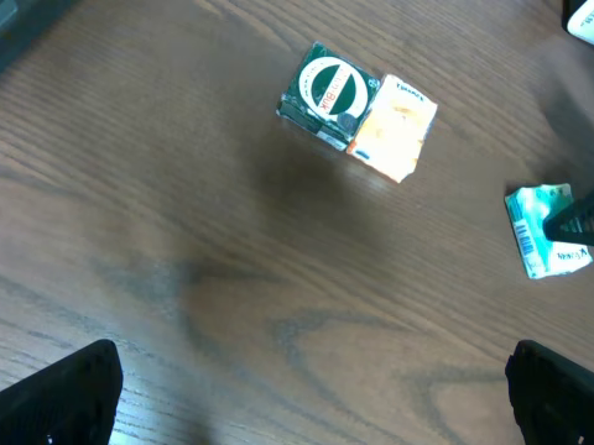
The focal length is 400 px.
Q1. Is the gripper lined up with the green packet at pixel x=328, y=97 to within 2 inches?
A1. Yes

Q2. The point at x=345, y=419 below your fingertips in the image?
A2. Yes.

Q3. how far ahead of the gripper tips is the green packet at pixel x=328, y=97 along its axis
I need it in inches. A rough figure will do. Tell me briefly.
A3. Approximately 10 inches.

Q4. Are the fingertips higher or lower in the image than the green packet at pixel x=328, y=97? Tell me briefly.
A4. The fingertips are lower in the image.

